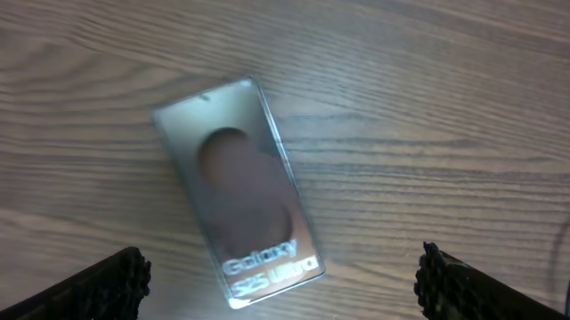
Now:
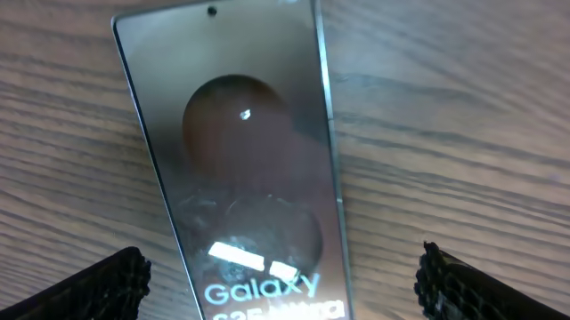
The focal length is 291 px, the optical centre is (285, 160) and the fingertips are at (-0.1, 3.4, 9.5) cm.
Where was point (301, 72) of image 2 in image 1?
[257, 120]
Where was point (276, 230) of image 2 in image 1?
[262, 215]
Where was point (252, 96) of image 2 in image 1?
[234, 138]
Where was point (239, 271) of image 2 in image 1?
[243, 248]
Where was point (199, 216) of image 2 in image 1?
[214, 216]
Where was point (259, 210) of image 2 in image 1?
[249, 205]
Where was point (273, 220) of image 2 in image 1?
[259, 209]
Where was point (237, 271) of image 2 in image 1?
[242, 248]
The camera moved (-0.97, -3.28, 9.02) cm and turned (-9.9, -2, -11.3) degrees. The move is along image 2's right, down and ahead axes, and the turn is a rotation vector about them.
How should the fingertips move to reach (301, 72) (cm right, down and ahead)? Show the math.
In image 1: (257, 120)
Lens distortion: small, but there's too little parallax to triangulate reliably
Estimated depth ≈ 11.4 cm
Right of the camera = (x - centre x) · depth / focal length = (301 - 285) · 11.4 / 291 = 0.6 cm
Down from the camera = (y - centre y) · depth / focal length = (72 - 160) · 11.4 / 291 = -3.4 cm
Offset = (right, down, depth) - fingertips = (0.6, -3.4, 11.4) - (-0.1, 3.4, 9.5) = (0.7, -6.8, 1.9) cm
Between the fingers? no
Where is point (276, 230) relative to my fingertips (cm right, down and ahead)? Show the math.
In image 1: (262, 215)
Lens distortion: small
Corrected for the turn = (262, 215) rotated by (9.9, 2, 11.3) degrees = (267, 160)
Parallax in y = 160 - 230 = -70 px
Pixels from centre = 160 - 160 = 0 px
Depth = (focal length · move down - pixels from centre · move ahead) / parallax = (291 · (-3.28) - 0 · 9.02) / (-70) = (-954.48 - 0) / (-70) = -954.48 / (-70) = 13.6 cm
Right of the camera = (x - centre x) · depth / focal length = (276 - 285) · 13.6 / 291 = -0.4 cm
Down from the camera = (y - centre y) · depth / focal length = (230 - 160) · 13.6 / 291 = 3.3 cm
Offset = (right, down, depth) - fingertips = (-0.4, 3.3, 13.6) - (-0.1, 3.4, 9.5) = (-0.3, -0.1, 4.1) cm
Between the fingers? no
